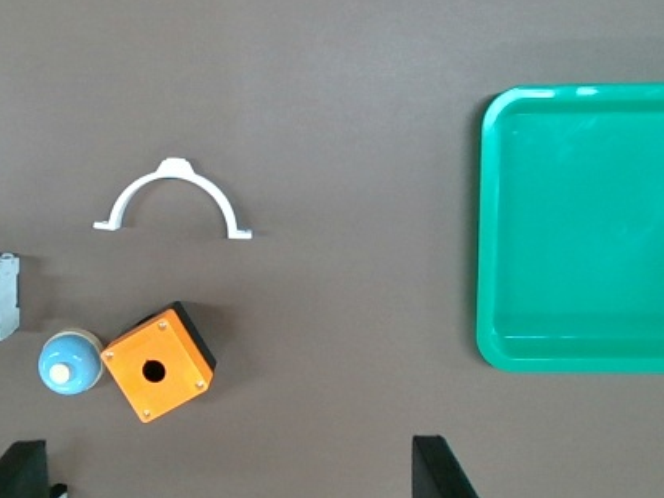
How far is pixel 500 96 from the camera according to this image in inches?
21.94

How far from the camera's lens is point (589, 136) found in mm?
592

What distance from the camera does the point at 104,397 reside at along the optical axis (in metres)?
0.62

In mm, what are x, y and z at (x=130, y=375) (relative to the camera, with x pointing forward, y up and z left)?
(554, -115, 184)

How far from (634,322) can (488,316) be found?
0.477 ft

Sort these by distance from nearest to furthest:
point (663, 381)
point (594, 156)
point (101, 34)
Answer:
point (101, 34) < point (594, 156) < point (663, 381)

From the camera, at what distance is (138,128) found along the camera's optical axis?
0.58 m

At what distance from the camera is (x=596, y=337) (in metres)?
0.62

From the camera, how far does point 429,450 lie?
0.14 m

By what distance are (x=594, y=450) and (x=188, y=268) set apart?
443 mm

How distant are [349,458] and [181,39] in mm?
447

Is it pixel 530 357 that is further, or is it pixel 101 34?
pixel 530 357

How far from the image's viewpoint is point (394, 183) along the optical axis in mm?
594

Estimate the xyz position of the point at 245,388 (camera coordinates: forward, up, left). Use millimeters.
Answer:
(626, -140, 88)

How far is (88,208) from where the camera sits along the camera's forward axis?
1.931 ft

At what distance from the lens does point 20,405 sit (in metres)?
0.62

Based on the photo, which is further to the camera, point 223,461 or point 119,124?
point 223,461

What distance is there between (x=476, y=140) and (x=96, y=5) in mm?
378

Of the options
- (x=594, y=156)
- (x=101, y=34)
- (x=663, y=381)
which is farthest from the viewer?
(x=663, y=381)

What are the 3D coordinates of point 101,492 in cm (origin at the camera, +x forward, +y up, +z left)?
(64.2, -25.8, 24.4)

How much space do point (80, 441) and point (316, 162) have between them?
0.38m

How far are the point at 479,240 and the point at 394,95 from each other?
0.16 m
